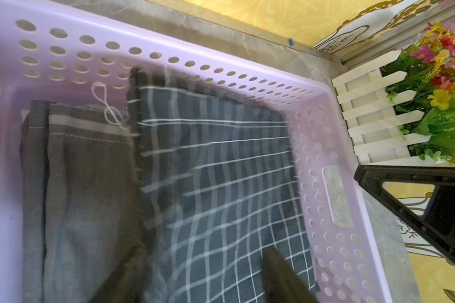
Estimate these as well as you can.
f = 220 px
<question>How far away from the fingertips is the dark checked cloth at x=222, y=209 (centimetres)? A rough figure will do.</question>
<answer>10 centimeters.</answer>
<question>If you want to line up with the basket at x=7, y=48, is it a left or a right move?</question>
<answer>Left.</answer>
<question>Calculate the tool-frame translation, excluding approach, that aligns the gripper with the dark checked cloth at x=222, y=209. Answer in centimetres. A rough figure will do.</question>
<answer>Right 2 centimeters; down 5 centimeters.</answer>
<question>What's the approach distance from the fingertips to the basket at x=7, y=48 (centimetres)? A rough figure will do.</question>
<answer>7 centimeters.</answer>
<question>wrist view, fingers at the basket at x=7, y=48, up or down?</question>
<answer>Up.</answer>
